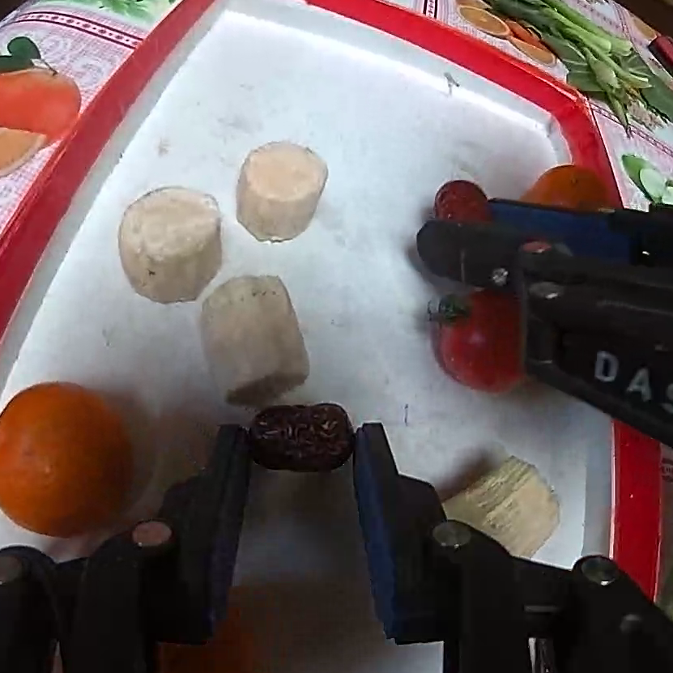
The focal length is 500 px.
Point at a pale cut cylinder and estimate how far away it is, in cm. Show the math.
Location: (253, 338)
Edge pixels: (204, 355), (300, 326)
Size in the image = √((300 − 204)² + (355 − 326)²) = 100 px
Actual size ≈ 2.5 cm
Depth = focal length × actual size / size in the image = 500 × 2.5 / 100 = 12.5 cm
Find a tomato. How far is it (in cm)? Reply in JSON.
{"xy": [476, 338], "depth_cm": 13.6}
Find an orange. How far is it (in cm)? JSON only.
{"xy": [59, 459], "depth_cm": 9.0}
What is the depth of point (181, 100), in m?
0.185
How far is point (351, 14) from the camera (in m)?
0.215
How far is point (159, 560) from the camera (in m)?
0.070
